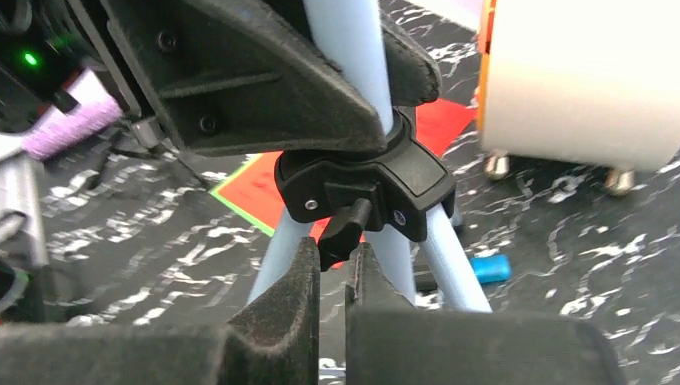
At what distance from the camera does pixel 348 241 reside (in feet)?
0.435

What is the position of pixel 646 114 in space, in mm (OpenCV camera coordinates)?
(249, -64, 338)

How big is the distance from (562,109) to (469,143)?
177 millimetres

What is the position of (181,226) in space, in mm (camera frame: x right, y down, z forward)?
(-192, 41, 537)

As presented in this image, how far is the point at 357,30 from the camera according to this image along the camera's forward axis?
111 millimetres

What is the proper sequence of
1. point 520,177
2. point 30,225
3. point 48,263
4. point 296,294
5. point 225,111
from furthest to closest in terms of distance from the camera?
point 30,225, point 48,263, point 520,177, point 225,111, point 296,294

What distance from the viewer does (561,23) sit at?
0.323 meters

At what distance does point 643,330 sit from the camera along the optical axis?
1.131 ft

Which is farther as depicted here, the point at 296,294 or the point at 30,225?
the point at 30,225

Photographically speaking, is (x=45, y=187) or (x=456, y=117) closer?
(x=456, y=117)

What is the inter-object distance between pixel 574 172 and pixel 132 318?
504 millimetres

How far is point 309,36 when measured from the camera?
13.5 cm

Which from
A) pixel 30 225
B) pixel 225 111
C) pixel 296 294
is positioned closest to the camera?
pixel 296 294

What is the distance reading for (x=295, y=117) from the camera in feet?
0.431

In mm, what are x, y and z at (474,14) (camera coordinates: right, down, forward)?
(227, -301, 722)

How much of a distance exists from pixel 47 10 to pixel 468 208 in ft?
1.295

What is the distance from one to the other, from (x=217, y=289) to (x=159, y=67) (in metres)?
0.356

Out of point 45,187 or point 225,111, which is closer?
point 225,111

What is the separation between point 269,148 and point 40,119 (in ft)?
0.545

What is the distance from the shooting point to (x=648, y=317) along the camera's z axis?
1.153 feet

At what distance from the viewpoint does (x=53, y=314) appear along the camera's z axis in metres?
0.481

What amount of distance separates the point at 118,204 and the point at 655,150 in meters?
0.617

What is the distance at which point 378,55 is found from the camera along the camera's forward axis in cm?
11.9
